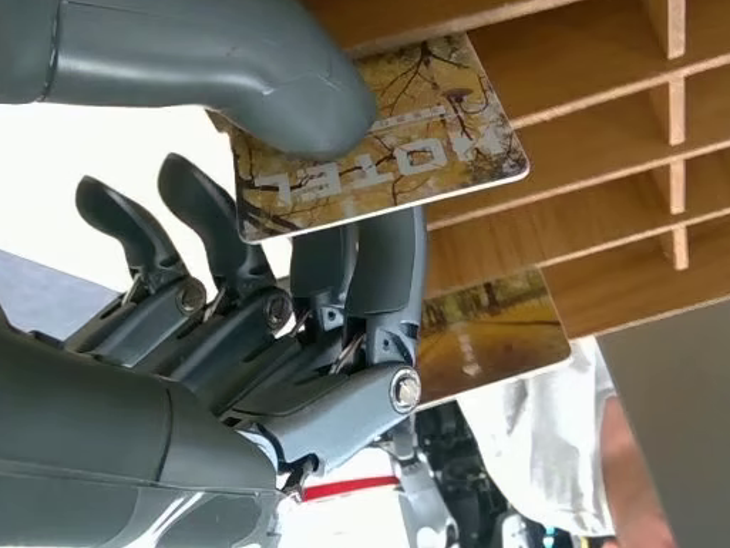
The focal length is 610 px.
far object pixel 69,125 vs pixel 642,346 ... pixel 642,346
pixel 547,47 depth (from camera) (inches) ... 5.4
camera-to-pixel 475,514 distance (inches) ... 74.6
